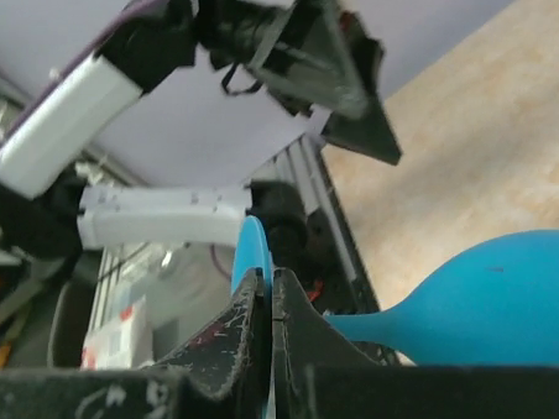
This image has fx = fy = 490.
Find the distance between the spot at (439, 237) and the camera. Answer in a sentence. The depth of the spot at (439, 237) is 22.1 in.
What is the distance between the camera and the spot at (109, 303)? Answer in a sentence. The depth of the spot at (109, 303) is 39.7 in.
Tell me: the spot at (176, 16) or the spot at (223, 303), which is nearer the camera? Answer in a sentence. Looking at the spot at (176, 16) and the spot at (223, 303), what sits nearer the lens is the spot at (176, 16).
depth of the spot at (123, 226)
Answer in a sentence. The spot at (123, 226) appears at a camera distance of 21.3 in.
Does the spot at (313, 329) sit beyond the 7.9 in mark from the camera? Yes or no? No.
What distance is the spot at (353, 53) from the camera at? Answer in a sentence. The camera is separated from the spot at (353, 53) by 16.5 in.
